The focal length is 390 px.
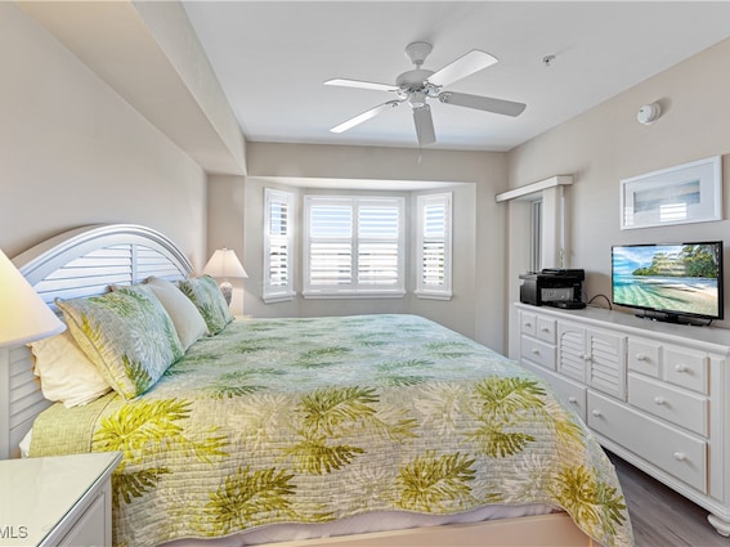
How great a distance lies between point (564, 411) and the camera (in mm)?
1594

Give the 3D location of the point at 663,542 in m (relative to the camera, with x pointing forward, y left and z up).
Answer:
(1.86, -1.37, -1.24)

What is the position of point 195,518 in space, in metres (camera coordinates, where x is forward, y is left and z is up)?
(1.28, 0.57, -0.81)

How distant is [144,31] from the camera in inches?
60.2

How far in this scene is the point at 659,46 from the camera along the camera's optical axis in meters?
2.47

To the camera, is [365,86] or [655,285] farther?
[655,285]

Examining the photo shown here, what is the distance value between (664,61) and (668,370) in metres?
1.99

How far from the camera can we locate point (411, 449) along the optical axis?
4.74 feet

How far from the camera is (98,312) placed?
145 centimetres

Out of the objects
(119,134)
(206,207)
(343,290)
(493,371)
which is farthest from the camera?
(343,290)

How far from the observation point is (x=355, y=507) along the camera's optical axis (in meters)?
1.39

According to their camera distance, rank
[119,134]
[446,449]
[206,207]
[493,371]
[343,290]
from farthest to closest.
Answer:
[343,290] > [206,207] > [119,134] > [493,371] > [446,449]

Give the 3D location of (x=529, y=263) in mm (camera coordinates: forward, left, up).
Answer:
(4708, -1942, 122)

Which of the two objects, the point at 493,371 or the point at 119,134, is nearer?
the point at 493,371

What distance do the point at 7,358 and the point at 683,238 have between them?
3.56m

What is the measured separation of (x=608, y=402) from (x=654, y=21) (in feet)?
7.33

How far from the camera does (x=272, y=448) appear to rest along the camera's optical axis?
52.9 inches

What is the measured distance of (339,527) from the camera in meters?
1.41

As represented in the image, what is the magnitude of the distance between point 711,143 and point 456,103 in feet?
5.14

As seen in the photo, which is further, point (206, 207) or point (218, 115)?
point (206, 207)

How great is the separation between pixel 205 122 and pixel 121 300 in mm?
1451

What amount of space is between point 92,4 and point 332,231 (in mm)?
3707

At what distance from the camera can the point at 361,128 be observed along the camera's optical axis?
3.85 m
